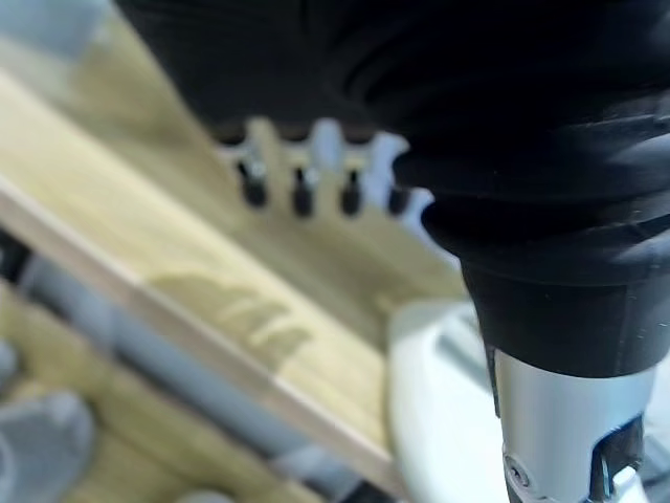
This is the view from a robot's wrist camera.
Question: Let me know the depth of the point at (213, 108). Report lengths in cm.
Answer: 9.1cm

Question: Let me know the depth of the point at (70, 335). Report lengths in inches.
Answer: 14.8in

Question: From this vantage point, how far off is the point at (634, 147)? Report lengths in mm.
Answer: 51mm

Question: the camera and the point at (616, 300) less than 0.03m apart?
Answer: no

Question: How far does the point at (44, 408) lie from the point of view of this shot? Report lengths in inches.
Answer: 12.8in

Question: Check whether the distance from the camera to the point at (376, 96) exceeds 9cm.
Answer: no

